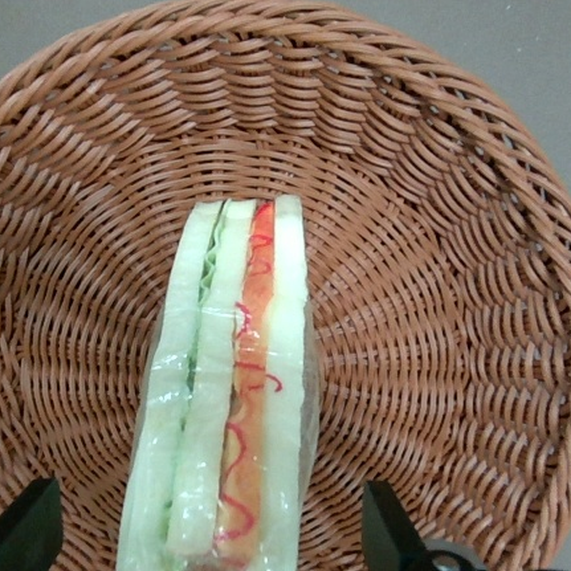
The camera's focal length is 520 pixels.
The sandwich seen at (x=224, y=424), compared to the wicker basket seen at (x=464, y=262), appears on the left side in the image.
the sandwich seen at (x=224, y=424) is the destination; in depth from the camera, the wicker basket seen at (x=464, y=262) goes closer
Gripper direction (vertical, image) to get away from the sandwich seen at (x=224, y=424): down.
the on-screen vertical direction for getting the wicker basket seen at (x=464, y=262) to the sandwich seen at (x=224, y=424) is down
